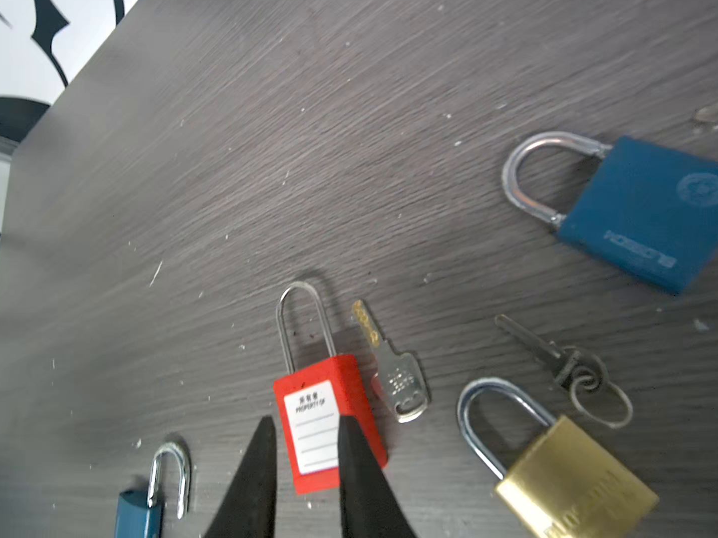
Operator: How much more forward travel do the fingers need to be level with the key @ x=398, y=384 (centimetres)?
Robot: 4.4cm
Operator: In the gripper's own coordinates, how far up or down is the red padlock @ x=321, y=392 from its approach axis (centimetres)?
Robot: Down: 3.5cm
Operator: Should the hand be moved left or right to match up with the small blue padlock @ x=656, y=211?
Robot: Right
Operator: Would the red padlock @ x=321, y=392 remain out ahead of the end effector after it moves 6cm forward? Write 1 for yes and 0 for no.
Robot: 0
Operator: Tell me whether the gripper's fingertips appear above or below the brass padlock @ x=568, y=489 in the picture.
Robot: Above
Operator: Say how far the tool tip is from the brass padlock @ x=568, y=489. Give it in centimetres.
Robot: 8.6cm
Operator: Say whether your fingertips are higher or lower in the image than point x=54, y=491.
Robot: Higher
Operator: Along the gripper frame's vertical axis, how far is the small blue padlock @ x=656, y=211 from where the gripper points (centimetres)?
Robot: Up: 4.9cm
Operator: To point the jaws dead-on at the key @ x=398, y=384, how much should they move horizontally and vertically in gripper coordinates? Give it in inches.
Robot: Right: 1.6in, down: 1.3in
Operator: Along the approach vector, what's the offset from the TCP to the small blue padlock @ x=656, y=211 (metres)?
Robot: 0.033m
